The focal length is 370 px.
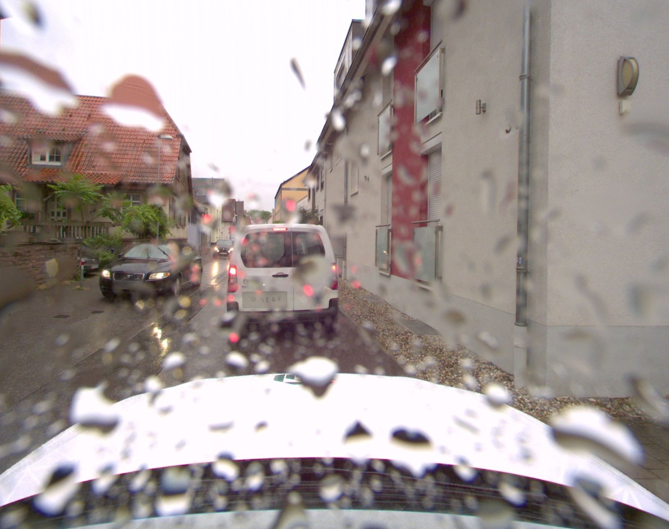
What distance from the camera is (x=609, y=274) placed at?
406 cm

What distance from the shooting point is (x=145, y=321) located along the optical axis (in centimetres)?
847

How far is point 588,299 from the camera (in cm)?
403

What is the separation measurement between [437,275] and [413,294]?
940mm

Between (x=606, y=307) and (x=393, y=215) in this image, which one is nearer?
(x=606, y=307)

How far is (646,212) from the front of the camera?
160 inches

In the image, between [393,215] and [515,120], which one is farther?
[393,215]

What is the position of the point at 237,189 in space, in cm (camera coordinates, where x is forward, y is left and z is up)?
(544, 151, 114)

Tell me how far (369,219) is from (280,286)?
18.7 feet

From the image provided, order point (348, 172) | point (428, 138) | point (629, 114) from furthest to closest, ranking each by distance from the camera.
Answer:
point (348, 172), point (428, 138), point (629, 114)

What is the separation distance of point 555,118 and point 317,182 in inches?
847

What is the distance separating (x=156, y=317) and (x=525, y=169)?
815 cm

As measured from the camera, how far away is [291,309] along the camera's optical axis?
18.4 feet

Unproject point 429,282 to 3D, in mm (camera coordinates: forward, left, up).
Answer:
(6898, -1688, -296)

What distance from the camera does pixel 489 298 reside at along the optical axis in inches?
191

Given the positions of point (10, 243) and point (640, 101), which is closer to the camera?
point (640, 101)

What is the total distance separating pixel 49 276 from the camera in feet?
33.3

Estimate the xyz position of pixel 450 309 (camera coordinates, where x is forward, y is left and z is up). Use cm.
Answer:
(588, -173, -65)

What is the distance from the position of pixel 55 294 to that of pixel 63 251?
244 centimetres

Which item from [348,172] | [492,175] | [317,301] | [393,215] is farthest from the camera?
[348,172]

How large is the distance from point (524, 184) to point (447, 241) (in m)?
1.88

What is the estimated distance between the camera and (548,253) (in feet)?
12.9

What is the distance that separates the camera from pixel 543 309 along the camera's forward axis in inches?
156
